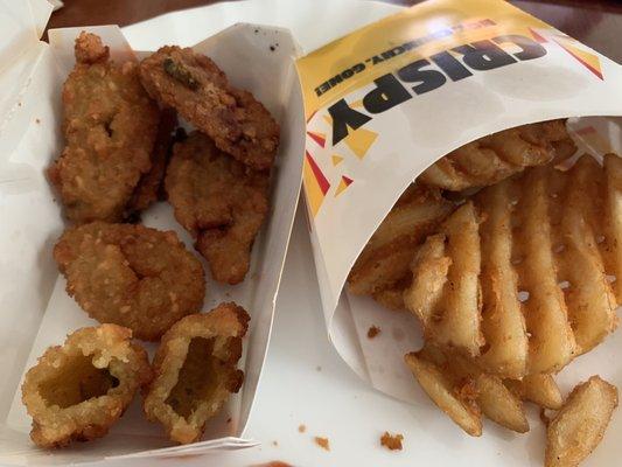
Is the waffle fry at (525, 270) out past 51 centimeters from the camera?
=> No.
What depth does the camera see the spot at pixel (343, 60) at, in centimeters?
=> 23.3 centimeters.
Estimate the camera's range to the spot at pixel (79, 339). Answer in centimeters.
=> 20.0 centimeters.
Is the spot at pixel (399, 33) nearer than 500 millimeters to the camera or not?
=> Yes.
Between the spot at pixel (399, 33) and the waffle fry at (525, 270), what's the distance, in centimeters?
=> 6.5 centimeters.
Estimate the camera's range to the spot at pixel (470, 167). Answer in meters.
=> 0.213 meters.
